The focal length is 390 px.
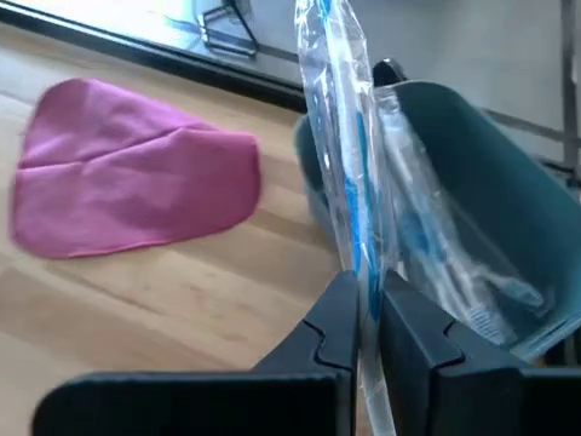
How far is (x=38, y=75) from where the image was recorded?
0.42 meters

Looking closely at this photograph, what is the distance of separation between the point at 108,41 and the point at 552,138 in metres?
1.89

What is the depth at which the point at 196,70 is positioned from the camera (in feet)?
1.37

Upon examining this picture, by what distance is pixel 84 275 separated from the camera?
0.958 feet

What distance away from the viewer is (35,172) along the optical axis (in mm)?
342

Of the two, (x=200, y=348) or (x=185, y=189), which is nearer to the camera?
(x=200, y=348)

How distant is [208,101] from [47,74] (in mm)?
165

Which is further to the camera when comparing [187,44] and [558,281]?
[187,44]

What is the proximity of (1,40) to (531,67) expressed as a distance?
2.35 m

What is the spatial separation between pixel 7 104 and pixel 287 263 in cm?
30.9

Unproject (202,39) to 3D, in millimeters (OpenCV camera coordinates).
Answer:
(-412, -853, 1929)

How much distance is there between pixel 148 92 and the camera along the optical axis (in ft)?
1.35

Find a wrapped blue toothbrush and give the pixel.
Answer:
(344, 145)

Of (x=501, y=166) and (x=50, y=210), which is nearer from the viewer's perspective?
(x=501, y=166)

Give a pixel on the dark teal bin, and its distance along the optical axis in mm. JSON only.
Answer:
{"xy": [507, 195], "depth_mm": 283}

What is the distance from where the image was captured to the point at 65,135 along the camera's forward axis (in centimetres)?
36.6

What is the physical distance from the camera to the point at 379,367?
91 mm

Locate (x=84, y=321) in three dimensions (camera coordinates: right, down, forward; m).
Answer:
(-0.134, 0.068, 0.273)

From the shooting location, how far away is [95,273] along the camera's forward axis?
293mm
